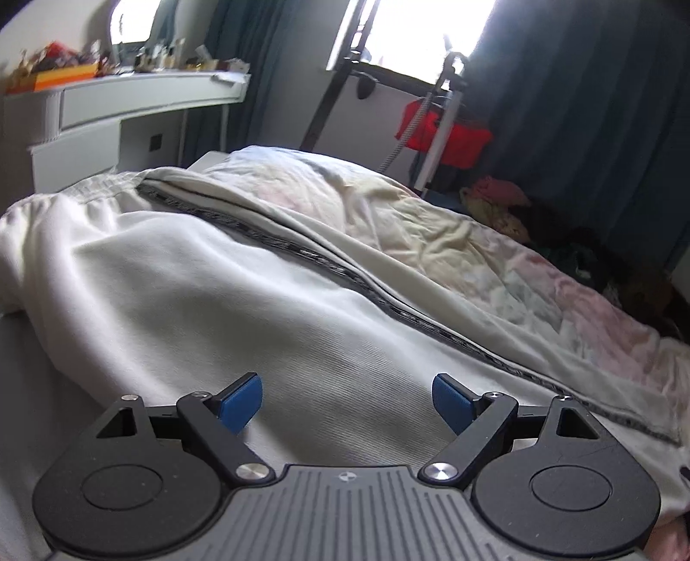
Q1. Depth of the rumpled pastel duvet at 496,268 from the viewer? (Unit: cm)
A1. 52.0 cm

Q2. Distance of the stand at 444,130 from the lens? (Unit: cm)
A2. 98.0 cm

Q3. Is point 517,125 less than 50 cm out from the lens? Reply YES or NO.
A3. NO

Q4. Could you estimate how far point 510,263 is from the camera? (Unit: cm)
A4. 54.7 cm

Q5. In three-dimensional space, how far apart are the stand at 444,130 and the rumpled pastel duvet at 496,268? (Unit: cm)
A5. 70.5 cm

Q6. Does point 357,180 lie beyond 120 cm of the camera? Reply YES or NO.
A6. NO

